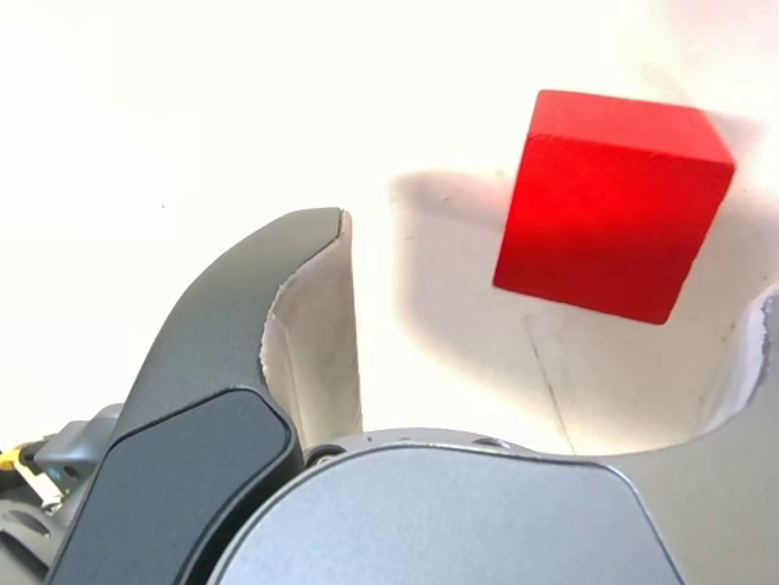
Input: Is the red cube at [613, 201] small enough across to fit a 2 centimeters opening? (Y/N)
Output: N
